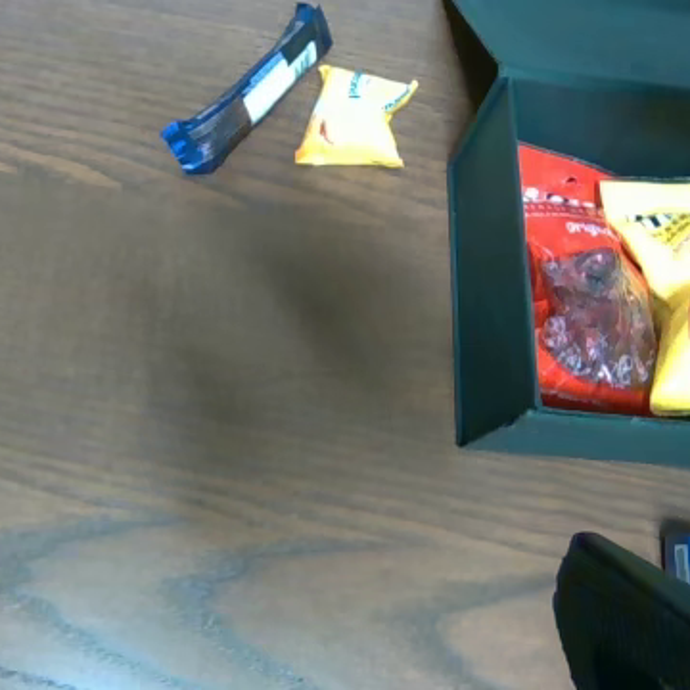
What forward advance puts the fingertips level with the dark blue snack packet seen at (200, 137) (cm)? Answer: 29.8cm ahead.
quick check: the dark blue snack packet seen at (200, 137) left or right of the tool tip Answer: Left for the dark blue snack packet seen at (200, 137).
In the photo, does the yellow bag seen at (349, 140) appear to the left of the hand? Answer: no
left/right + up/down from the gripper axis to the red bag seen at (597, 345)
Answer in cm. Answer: The alignment correction needed for the red bag seen at (597, 345) in the tool frame is 16.6cm to the right and 6.5cm down.
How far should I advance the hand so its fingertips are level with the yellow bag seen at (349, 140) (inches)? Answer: Estimated 12.2in.
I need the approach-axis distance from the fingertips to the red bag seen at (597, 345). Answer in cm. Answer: About 21.0cm along the axis.
